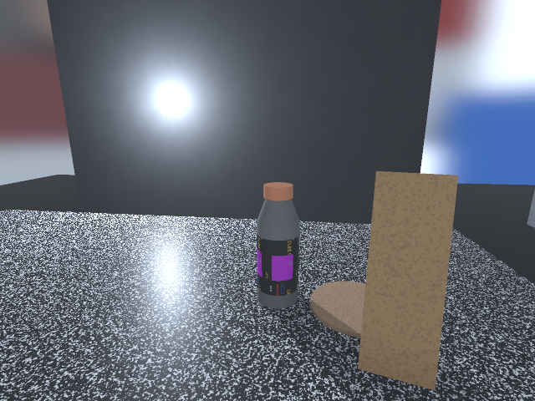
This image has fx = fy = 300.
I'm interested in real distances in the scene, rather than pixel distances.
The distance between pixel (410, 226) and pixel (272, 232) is 126 millimetres.
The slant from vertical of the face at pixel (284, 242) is 0°.
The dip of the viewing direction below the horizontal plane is 14°.
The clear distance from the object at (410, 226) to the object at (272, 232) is 80 millimetres.
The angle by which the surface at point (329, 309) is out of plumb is 90°.
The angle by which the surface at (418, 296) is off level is 78°.
